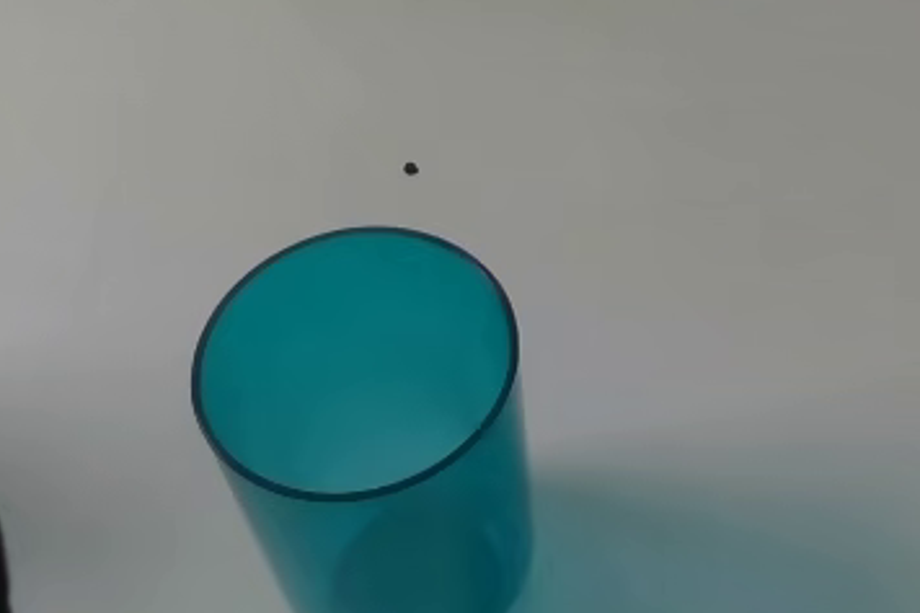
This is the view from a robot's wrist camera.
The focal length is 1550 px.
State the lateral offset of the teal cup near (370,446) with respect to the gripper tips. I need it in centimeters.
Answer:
left 5.2cm
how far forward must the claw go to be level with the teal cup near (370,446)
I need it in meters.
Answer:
0.247m
